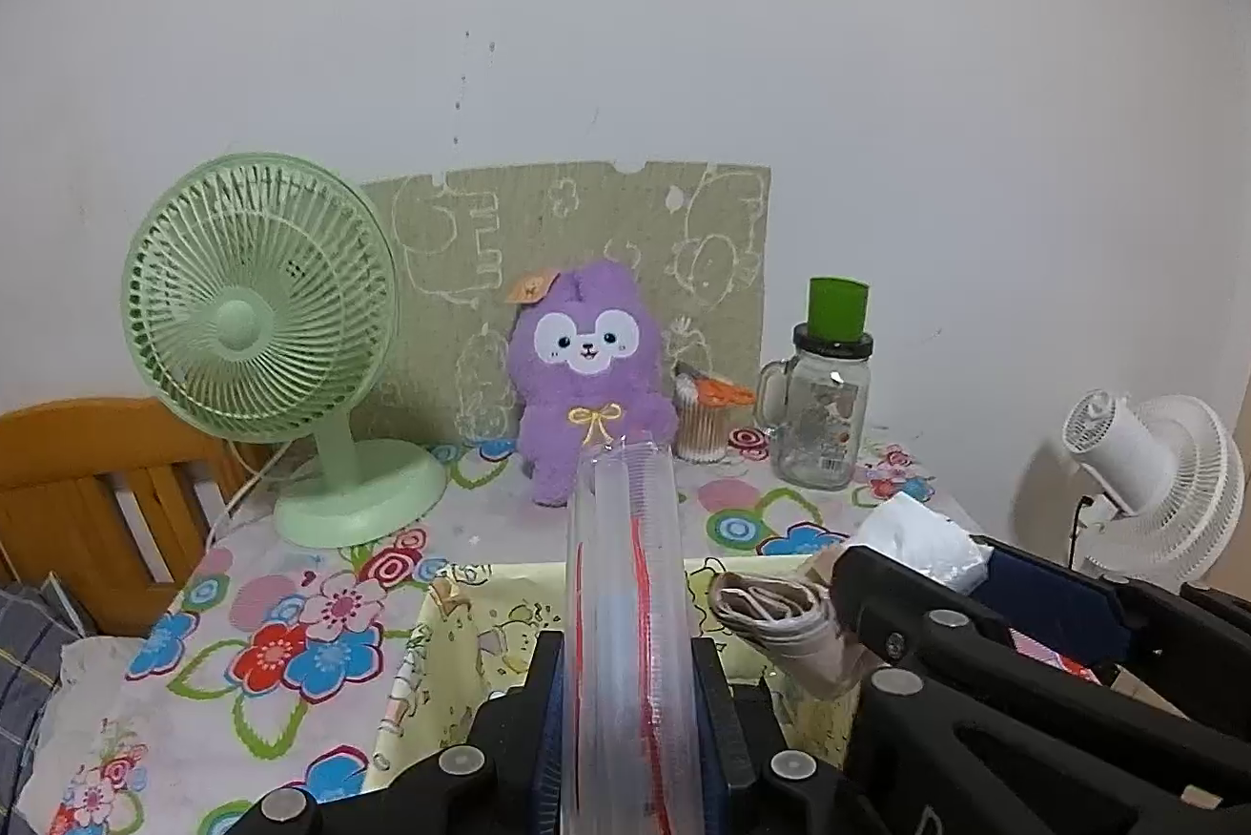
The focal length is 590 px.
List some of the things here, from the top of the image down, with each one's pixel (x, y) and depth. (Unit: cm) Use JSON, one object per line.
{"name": "green desk fan", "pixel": [259, 302], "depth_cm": 30.7}
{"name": "purple plush toy", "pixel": [583, 361], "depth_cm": 48.1}
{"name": "cotton swab container", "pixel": [705, 404], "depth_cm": 51.2}
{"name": "glass jar mug", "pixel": [810, 406], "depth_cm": 48.4}

